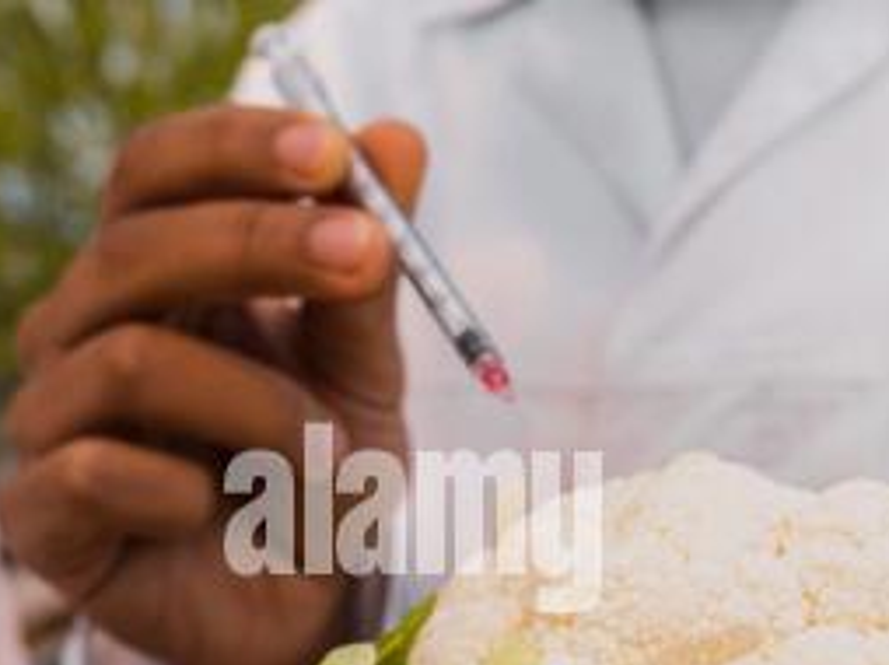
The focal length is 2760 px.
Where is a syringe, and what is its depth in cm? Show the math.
Location: (390, 215)
Endpoints: (264, 29), (509, 397)
Span in pixels = √((509 - 264)² + (397 - 29)²) = 442 px
Real span ≈ 10.0 cm
Distance from the camera = focal length × real span / span in pixels = 2760 × 10.0 / 442 = 62.4 cm
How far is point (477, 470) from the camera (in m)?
0.60
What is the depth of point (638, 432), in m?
0.62
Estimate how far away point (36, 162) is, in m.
0.83
